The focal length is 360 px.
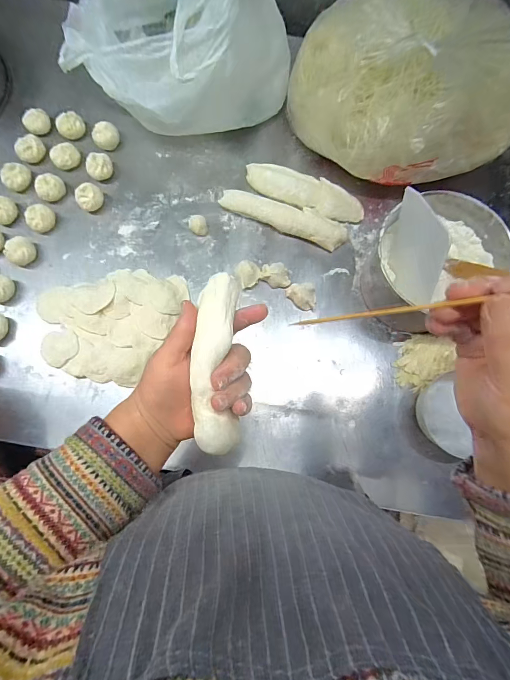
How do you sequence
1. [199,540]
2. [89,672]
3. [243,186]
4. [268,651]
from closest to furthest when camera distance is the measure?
[89,672]
[268,651]
[199,540]
[243,186]

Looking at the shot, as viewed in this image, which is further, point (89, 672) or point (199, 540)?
point (199, 540)

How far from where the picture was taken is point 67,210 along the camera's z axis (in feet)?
1.91

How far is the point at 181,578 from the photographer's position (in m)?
0.19

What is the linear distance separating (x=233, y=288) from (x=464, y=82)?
44.2 cm

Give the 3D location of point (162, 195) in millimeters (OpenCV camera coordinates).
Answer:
(-154, -239, 590)

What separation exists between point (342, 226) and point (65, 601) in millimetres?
545

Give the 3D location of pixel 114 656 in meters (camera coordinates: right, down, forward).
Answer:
(-0.060, 0.136, 0.153)

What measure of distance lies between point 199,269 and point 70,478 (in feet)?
1.22

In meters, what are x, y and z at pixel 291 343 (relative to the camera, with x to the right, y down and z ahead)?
(0.056, 0.005, 0.546)

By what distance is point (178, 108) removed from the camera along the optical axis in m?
0.52

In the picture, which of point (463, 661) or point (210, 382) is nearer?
point (463, 661)

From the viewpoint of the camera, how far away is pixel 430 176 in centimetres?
53.1

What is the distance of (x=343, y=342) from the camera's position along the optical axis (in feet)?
1.80

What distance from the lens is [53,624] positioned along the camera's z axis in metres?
0.18

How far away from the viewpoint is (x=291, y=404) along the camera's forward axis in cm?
52.4

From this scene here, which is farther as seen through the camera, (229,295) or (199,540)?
(229,295)

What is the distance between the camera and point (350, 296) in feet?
1.83

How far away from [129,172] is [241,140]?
0.20 metres

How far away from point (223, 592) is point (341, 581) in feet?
0.21

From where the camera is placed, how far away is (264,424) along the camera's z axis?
51.1 centimetres

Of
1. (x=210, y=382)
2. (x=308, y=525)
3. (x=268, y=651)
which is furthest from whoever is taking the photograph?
(x=210, y=382)

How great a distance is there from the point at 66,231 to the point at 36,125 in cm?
18.1
